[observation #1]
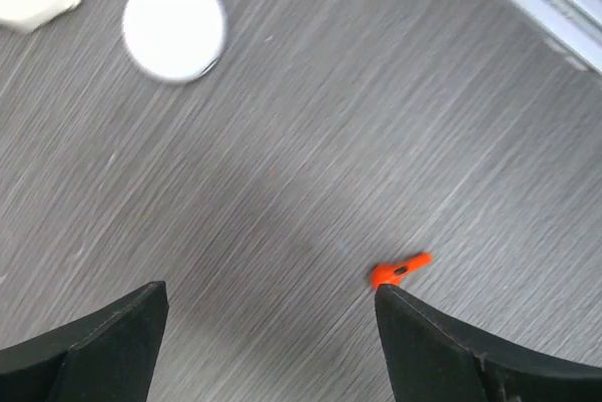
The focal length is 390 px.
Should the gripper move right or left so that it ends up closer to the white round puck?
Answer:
Left.
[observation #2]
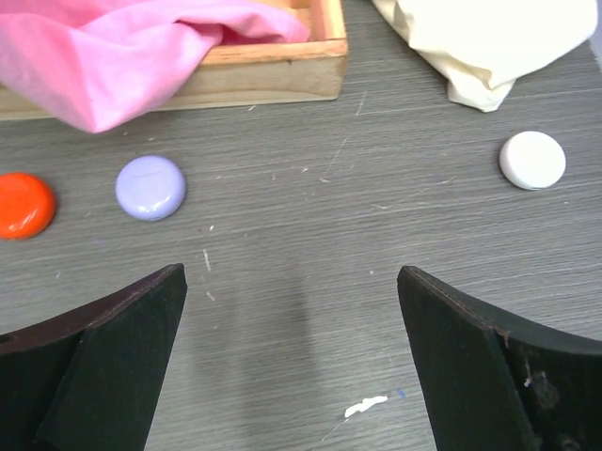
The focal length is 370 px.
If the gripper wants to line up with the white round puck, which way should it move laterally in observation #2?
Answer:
Right.
